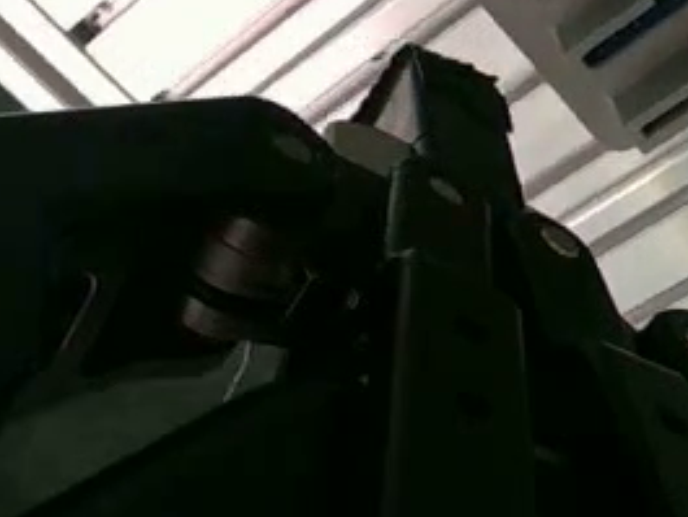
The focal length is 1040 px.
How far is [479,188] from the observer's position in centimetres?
12.8

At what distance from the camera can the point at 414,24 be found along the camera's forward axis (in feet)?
1.233

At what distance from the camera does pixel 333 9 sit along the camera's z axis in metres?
0.374

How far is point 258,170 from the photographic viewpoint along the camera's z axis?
0.355 feet

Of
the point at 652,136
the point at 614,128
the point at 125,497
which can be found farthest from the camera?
the point at 614,128

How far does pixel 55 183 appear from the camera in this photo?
0.093 metres

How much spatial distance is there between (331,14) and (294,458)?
0.313m

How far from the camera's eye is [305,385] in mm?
88

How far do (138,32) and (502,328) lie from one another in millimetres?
315

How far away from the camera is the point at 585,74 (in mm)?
372

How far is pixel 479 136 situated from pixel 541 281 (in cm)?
3.2

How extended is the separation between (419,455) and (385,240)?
0.035m

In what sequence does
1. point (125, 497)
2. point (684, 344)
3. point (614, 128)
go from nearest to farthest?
point (125, 497) → point (684, 344) → point (614, 128)

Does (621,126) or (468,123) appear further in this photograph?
(621,126)

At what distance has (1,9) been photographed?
381 mm

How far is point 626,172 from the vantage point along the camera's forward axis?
0.405 metres

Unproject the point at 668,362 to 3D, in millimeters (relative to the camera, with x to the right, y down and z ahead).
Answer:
(37, 12, 119)

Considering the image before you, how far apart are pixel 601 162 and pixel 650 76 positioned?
0.155ft

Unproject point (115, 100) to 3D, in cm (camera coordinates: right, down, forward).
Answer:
(-8.9, -6.2, 40.1)

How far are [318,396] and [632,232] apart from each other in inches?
14.02

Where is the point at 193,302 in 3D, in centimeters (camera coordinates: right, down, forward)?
(-1.6, 0.5, 11.2)

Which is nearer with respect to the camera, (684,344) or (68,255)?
(68,255)

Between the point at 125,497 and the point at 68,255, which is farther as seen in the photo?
the point at 68,255
